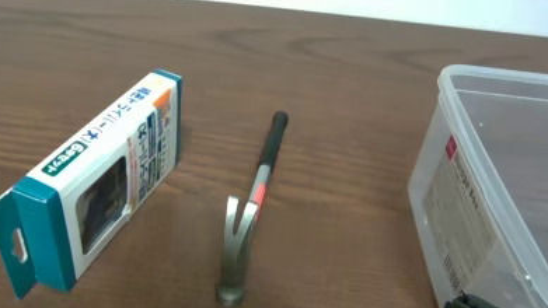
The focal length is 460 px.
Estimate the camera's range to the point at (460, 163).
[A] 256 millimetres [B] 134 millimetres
[A] 256 millimetres
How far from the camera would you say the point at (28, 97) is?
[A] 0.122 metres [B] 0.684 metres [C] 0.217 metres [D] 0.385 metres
[D] 0.385 metres
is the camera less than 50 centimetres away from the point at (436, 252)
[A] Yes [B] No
[A] Yes
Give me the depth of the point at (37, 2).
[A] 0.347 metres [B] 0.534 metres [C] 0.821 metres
[B] 0.534 metres
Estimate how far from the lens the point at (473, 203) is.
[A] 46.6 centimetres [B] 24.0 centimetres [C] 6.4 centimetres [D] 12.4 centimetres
[B] 24.0 centimetres
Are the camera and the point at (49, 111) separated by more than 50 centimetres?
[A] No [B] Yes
[A] No
